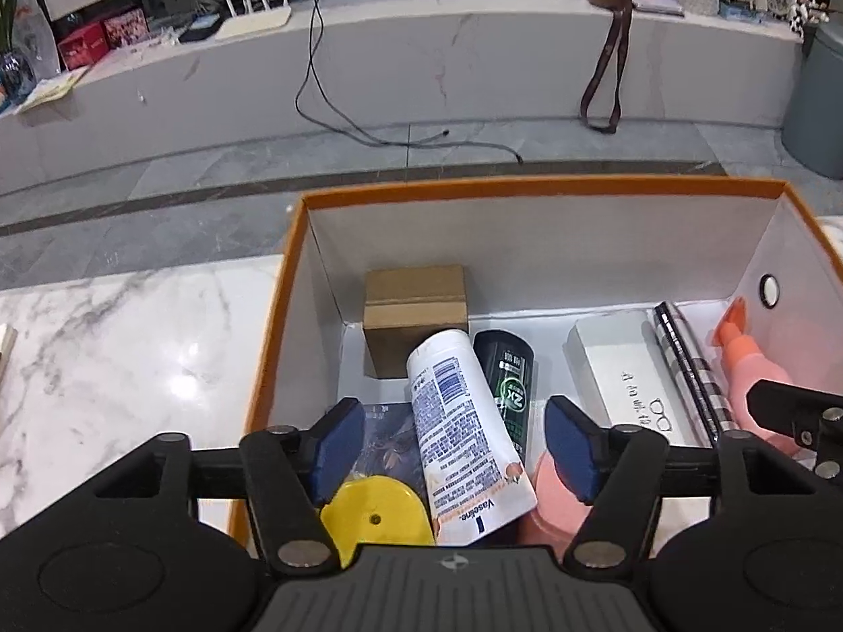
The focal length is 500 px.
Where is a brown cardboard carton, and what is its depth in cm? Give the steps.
Location: (416, 304)
Edge pixels: (363, 326), (467, 318)
Size in the image = √((467 - 363)² + (326 - 318)²) = 104 px
Real size ≈ 5.6 cm
Distance from the camera = focal length × real size / size in the image = 500 × 5.6 / 104 = 26.9 cm
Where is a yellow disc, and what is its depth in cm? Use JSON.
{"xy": [375, 508], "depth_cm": 21.3}
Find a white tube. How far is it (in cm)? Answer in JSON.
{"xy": [479, 486], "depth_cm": 20.7}
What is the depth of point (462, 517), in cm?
20.6
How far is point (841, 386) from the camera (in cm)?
21.0
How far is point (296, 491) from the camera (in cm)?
7.7
